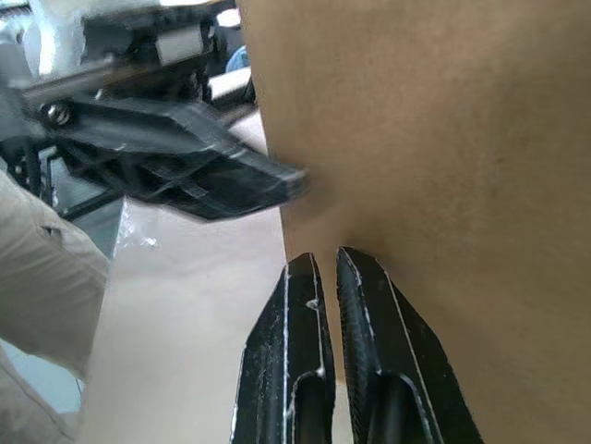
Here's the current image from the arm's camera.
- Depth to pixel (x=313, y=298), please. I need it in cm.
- roughly 7.0cm
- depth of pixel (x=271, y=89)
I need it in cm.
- roughly 8.7cm
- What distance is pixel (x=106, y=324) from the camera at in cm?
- roughly 21.8cm
